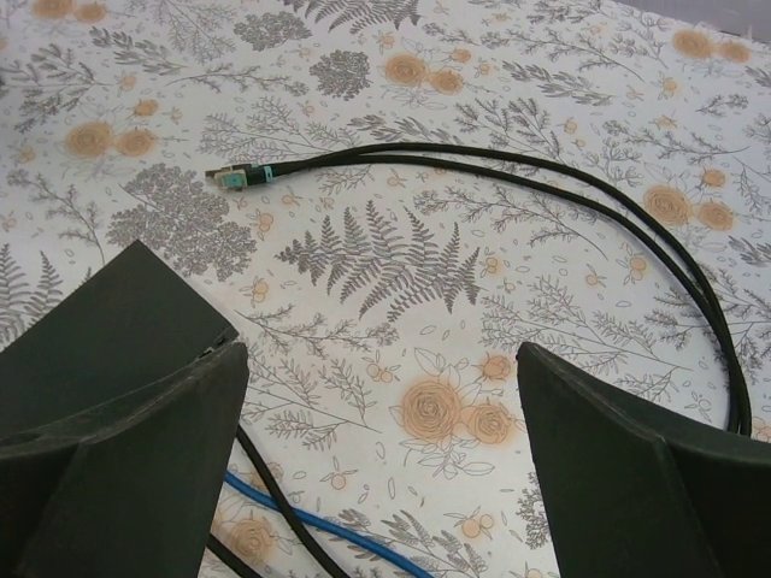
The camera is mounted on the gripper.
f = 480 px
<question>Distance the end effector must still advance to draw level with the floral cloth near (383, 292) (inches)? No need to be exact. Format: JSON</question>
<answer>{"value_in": 6}</answer>
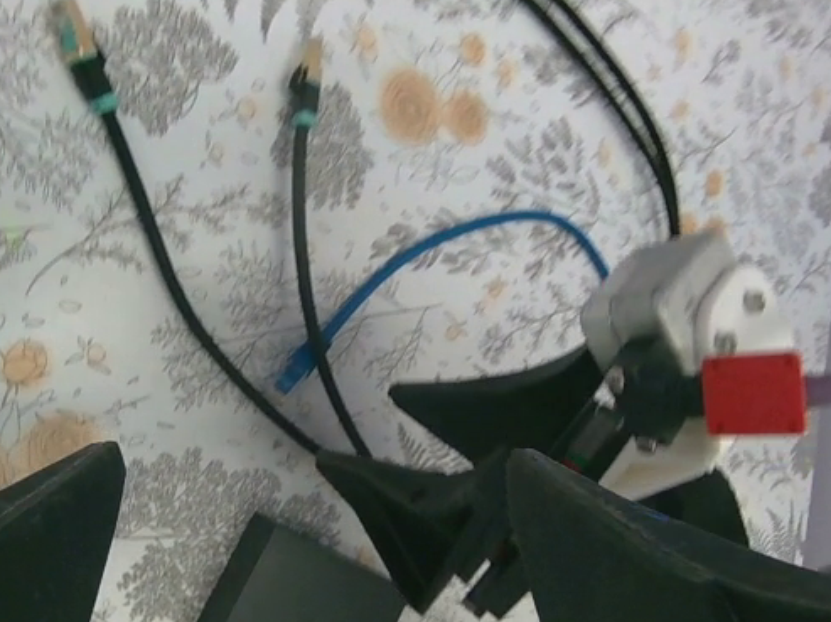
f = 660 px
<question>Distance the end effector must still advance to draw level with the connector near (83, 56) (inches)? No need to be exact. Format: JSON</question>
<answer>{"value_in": 8}</answer>
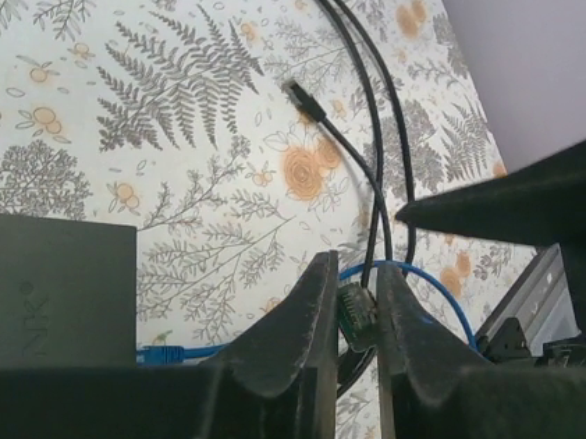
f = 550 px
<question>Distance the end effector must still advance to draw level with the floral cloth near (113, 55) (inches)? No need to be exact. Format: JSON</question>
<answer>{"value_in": 8}</answer>
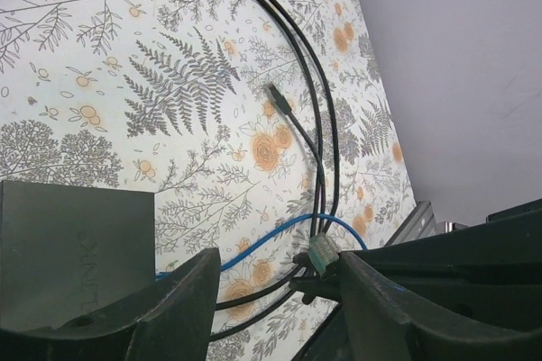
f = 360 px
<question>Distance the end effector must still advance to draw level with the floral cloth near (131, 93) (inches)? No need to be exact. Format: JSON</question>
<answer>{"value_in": 8}</answer>
